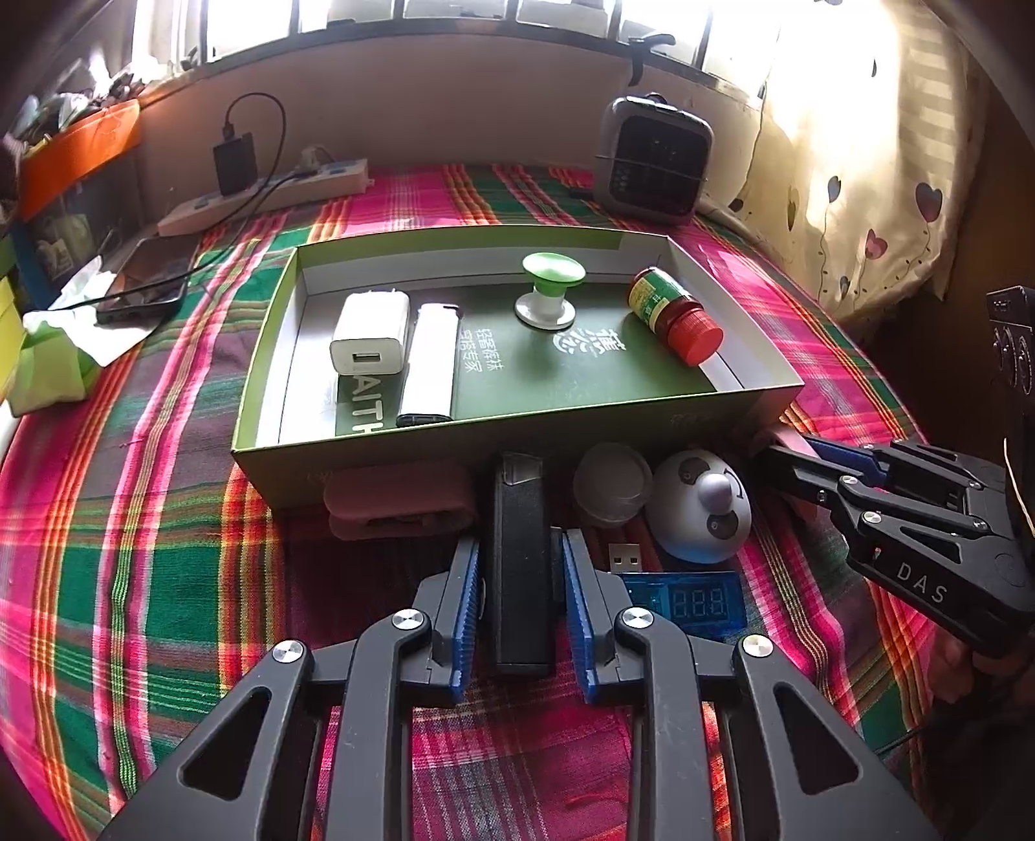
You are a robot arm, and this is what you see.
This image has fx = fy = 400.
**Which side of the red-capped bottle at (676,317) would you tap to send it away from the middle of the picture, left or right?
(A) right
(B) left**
(B)

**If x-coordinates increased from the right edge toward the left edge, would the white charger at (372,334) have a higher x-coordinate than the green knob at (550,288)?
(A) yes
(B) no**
(A)

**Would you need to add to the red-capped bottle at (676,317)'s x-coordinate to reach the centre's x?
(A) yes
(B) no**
(B)

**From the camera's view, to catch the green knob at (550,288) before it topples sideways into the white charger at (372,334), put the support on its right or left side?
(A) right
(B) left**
(B)

